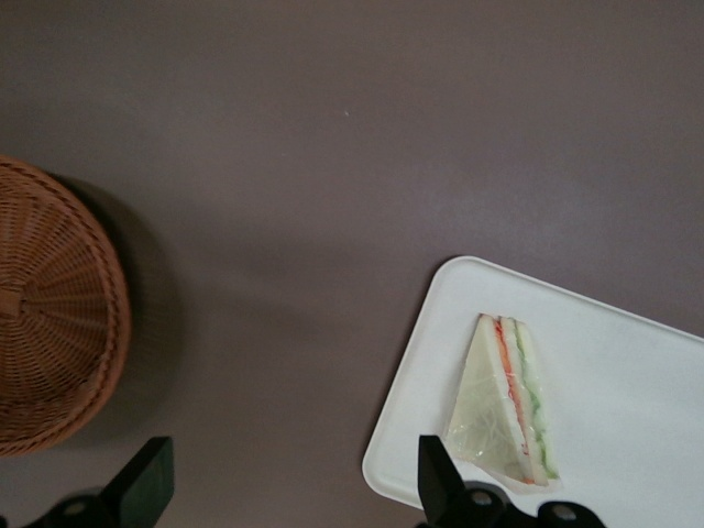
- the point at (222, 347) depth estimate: 17.5 inches
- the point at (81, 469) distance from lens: 18.5 inches
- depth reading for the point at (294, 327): 17.2 inches
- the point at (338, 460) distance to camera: 17.8 inches
